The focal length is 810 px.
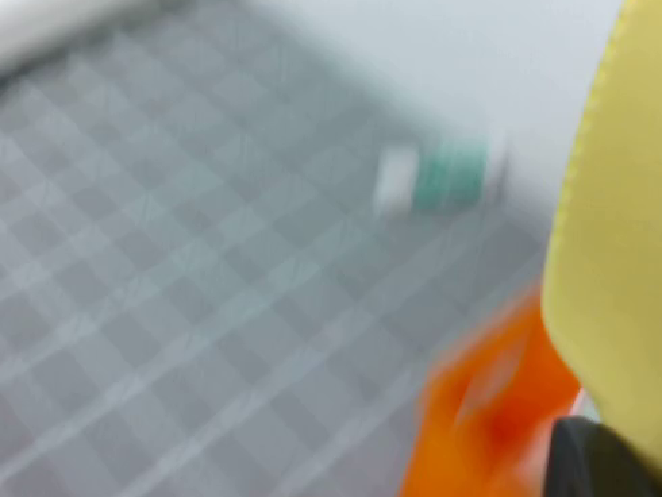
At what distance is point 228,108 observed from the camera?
1.929 feet

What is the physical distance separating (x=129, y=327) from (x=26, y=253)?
0.282 feet

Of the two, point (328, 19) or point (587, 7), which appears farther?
point (328, 19)

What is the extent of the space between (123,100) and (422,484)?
1.175 ft

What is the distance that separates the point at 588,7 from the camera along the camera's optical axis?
1.457 ft

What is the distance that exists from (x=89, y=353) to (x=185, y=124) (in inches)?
7.48

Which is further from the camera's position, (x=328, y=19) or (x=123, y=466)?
(x=328, y=19)

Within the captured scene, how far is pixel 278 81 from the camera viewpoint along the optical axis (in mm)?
614

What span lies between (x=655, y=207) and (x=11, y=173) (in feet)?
1.650

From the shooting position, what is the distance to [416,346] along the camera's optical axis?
19.00 inches

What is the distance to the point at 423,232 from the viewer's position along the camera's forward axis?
538 mm

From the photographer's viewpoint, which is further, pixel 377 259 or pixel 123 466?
pixel 377 259

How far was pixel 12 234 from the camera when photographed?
1.652 ft

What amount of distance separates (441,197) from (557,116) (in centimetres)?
9.5

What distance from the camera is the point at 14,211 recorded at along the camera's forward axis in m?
0.514

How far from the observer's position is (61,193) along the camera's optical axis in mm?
526

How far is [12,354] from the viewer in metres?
0.454

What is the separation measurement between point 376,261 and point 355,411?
4.22 inches

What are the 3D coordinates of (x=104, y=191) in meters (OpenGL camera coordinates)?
(-0.148, 0.038, -0.530)

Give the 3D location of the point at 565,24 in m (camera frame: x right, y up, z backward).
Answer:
(0.130, 0.125, -0.459)

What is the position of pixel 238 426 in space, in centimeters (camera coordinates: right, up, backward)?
(-5.0, -9.6, -43.8)
